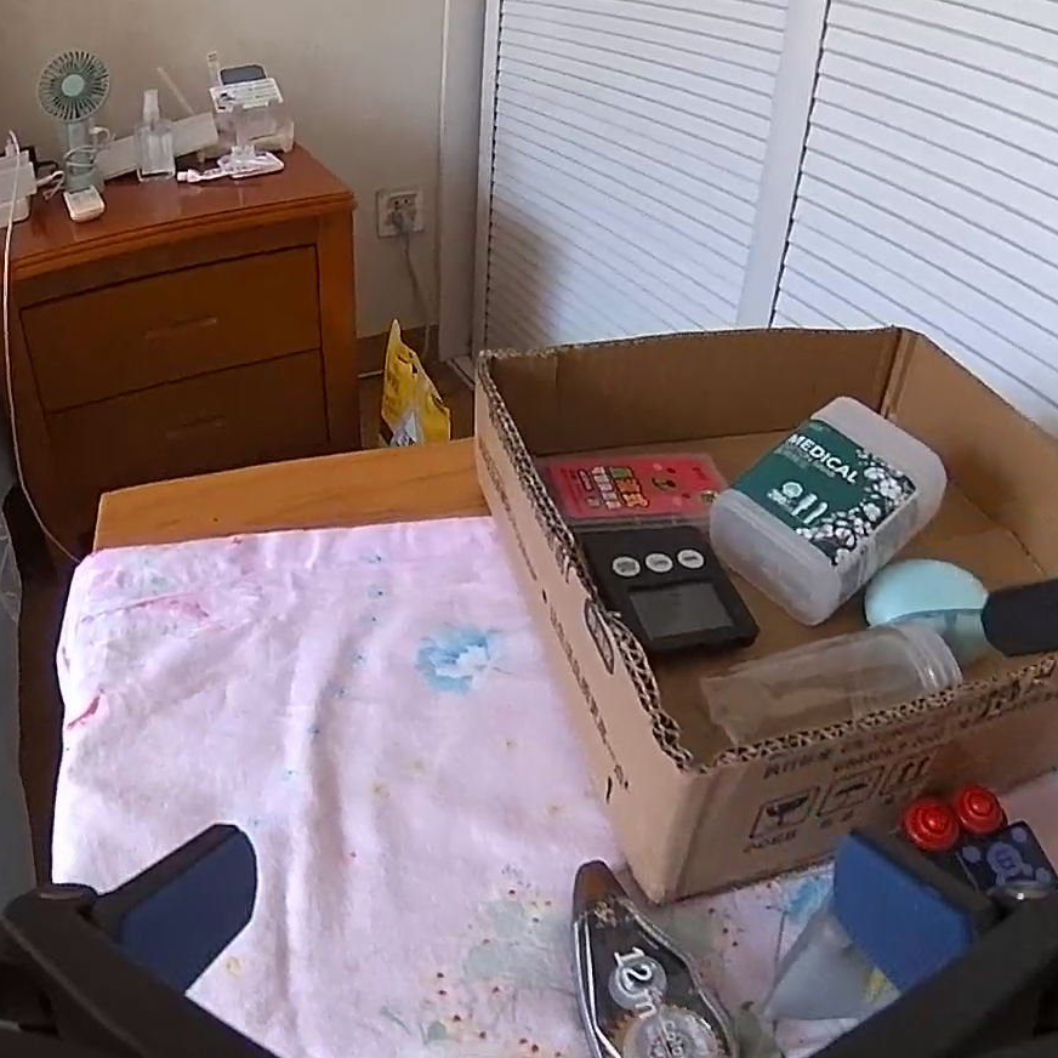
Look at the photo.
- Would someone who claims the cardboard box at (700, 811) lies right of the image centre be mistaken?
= no
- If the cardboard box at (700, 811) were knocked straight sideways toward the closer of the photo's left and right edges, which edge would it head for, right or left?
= right
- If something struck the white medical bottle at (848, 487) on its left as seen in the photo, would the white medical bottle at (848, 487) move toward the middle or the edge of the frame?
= the edge
